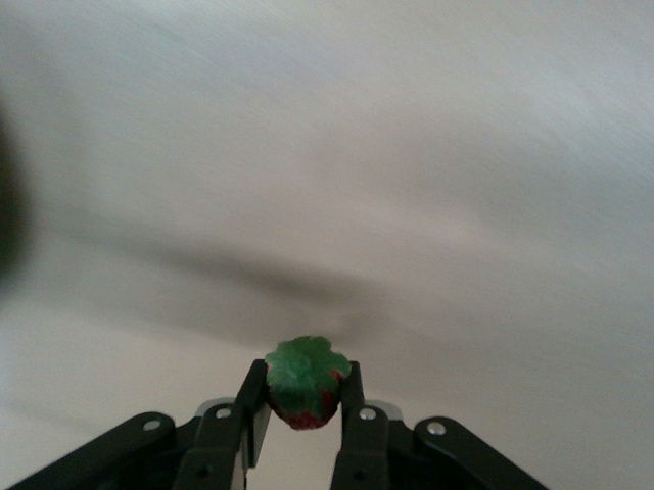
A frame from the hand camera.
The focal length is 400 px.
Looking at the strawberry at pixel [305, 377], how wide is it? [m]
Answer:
Maybe 0.026 m.
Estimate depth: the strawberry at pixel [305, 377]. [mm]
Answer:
Roughly 136 mm from the viewpoint.
